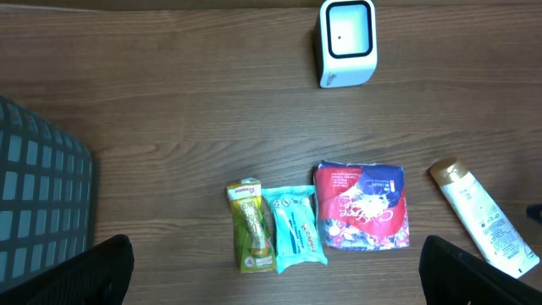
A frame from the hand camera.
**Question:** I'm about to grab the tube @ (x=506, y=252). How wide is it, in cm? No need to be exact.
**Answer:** 6

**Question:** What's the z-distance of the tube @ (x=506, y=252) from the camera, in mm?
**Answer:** 424

